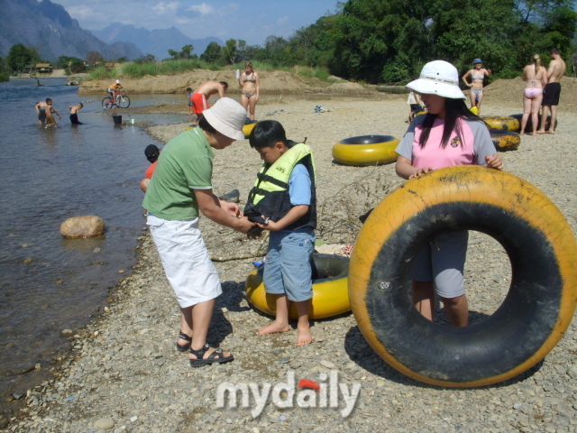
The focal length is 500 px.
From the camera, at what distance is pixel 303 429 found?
311 cm

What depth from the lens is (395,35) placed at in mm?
46688

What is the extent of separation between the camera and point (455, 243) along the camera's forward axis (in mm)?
3281

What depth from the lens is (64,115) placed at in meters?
26.1

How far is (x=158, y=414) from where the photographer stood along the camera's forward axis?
3357 millimetres

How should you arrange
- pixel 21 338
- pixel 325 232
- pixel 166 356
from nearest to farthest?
pixel 166 356
pixel 21 338
pixel 325 232

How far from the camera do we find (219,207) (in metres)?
3.67

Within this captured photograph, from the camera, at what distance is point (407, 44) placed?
45.4m

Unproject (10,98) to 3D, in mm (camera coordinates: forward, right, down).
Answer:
(40031, -22299, -9433)

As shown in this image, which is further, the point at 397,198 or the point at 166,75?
the point at 166,75

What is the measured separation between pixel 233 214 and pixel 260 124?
2.48 ft

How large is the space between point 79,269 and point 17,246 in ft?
5.30

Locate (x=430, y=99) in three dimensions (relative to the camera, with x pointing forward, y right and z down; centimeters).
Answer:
(322, 92, -75)

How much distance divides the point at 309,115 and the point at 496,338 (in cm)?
1750

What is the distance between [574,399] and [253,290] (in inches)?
103

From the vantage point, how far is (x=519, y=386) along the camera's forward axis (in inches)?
132

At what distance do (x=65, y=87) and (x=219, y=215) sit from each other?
207 ft

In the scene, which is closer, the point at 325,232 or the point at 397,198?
the point at 397,198

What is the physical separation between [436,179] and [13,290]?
5298 mm

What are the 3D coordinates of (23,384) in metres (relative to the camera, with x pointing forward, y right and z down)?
(4.04, -2.14, 1.36)

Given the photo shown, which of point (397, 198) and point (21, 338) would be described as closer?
point (397, 198)

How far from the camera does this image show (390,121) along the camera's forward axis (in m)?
17.5

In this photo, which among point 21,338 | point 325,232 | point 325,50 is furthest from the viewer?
point 325,50
